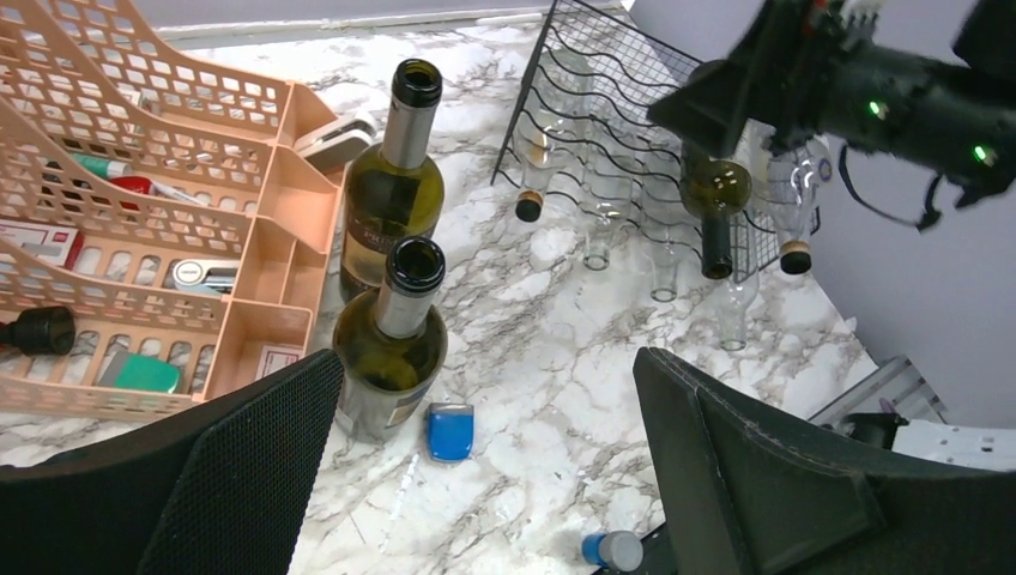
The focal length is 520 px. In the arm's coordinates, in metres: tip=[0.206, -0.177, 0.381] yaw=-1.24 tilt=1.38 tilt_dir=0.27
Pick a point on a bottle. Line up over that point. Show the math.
Bottle: at (393, 174)
Where the gripper would land: (375, 503)
Offset right in the picture ≈ -0.029 m (as if seen from straight overhead; perspective puts the point's pixel right of the landing spot)
Offset up in the picture ≈ 0.186 m
Picture right, in the arm's axes = (cos(yaw), sin(yaw)) = (cos(-1.24), sin(-1.24)) = (0.325, -0.946)
Picture up, in the arm's axes = (-sin(yaw), cos(yaw)) = (0.946, 0.325)
Move = offset right · picture right + offset up · picture up = -0.029 · (0.325, -0.946) + 0.186 · (0.946, 0.325) = (0.167, 0.088) m
New position = tip + move = (0.206, -0.177) + (0.167, 0.088) = (0.373, -0.089) m
Distance to move = √(0.167² + 0.088²) = 0.189 m
Lined up already (within 0.02 m)? 0.189 ≥ 0.02, so no
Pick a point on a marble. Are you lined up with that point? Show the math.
Marble: at (551, 322)
Where the gripper would land: (375, 503)
Offset right in the picture ≈ 0.173 m
Offset up in the picture ≈ 0.199 m
Picture right, in the arm's axes = (cos(yaw), sin(yaw)) = (cos(-1.24), sin(-1.24)) = (0.325, -0.946)
Picture up, in the arm's axes = (-sin(yaw), cos(yaw)) = (0.946, 0.325)
Move = offset right · picture right + offset up · picture up = 0.173 · (0.325, -0.946) + 0.199 · (0.946, 0.325) = (0.244, -0.099) m
New position = tip + move = (0.206, -0.177) + (0.244, -0.099) = (0.450, -0.276) m
Distance to move = √(0.244² + (-0.099)²) = 0.263 m
Lined up (within 0.02 m)? 0.263 ≥ 0.02, so no
